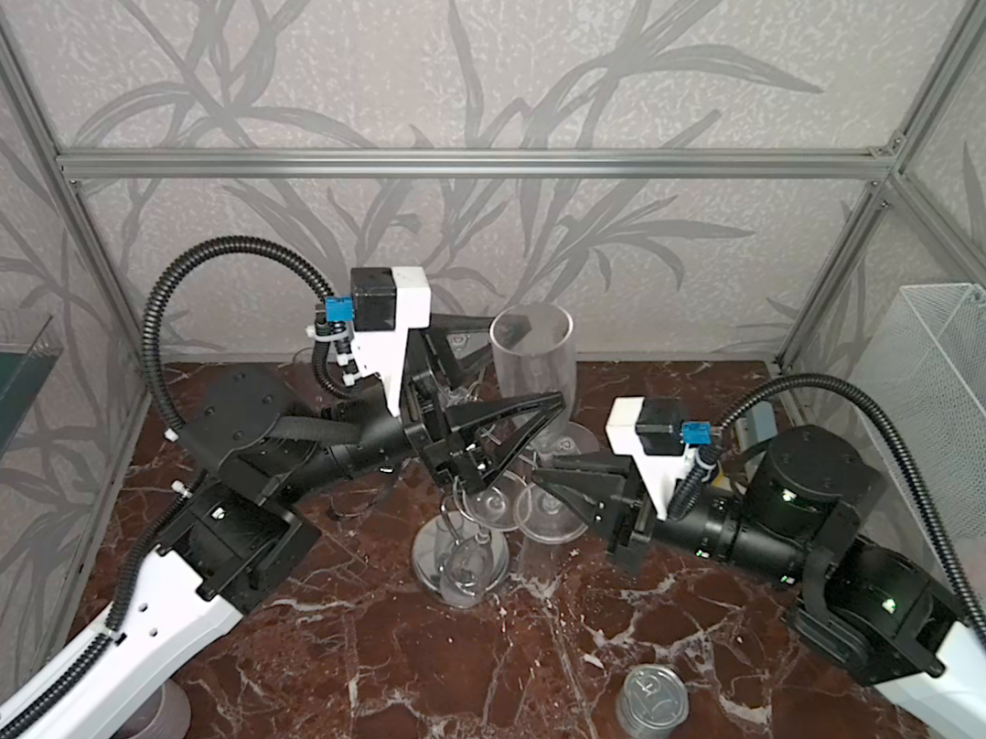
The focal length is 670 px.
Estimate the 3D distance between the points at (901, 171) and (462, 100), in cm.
63.5
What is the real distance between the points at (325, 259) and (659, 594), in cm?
73.6
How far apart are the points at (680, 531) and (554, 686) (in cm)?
45.5
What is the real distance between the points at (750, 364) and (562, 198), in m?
0.498
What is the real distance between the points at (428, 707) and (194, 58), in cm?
88.6
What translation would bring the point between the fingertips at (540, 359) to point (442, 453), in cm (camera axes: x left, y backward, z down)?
6.8, 3.5, 6.3
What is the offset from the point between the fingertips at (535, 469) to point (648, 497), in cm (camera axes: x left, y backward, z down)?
-6.9, 7.6, 1.4
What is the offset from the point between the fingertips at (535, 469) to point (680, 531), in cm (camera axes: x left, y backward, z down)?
-9.8, 5.9, 4.1
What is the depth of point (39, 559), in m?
0.945
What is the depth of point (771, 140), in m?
0.970
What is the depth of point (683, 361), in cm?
125.0
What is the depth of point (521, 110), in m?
0.933
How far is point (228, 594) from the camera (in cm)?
44.2
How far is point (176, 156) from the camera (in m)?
0.961
